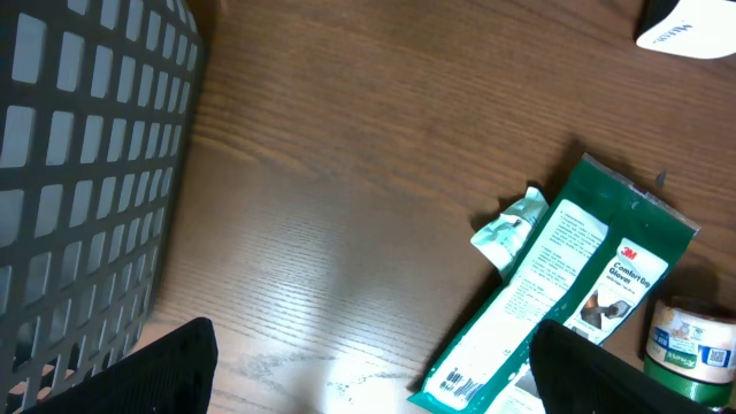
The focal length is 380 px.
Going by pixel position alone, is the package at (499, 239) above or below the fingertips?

Above.

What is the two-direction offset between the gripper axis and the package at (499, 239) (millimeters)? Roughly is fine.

Right by 125 millimeters / down by 113 millimeters.

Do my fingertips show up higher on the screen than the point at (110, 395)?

Yes.

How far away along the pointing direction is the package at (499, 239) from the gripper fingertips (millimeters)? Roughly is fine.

236 millimeters.

